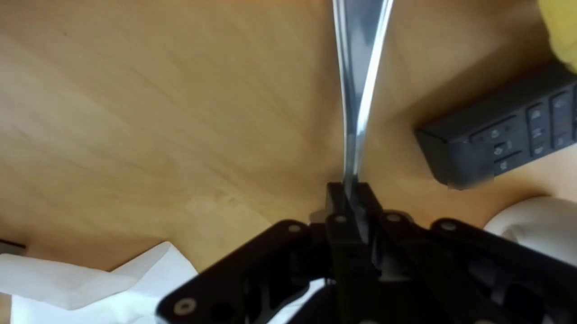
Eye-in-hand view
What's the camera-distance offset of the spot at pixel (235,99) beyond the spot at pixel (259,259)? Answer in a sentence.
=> The distance from the camera to the spot at pixel (235,99) minus the distance to the spot at pixel (259,259) comes out to 1.4 inches.
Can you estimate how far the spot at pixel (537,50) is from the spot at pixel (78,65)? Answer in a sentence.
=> Measured in 3D, the distance from the spot at pixel (78,65) to the spot at pixel (537,50) is 7.2 inches.
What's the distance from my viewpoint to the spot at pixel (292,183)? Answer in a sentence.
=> In camera coordinates, the spot at pixel (292,183) has a depth of 6.7 inches.
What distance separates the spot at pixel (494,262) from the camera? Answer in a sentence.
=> In this image, the depth of the spot at pixel (494,262) is roughly 4.1 inches.
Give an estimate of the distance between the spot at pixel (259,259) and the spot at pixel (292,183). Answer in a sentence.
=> In the real scene, the spot at pixel (259,259) and the spot at pixel (292,183) are separated by 2.9 inches, point to point.
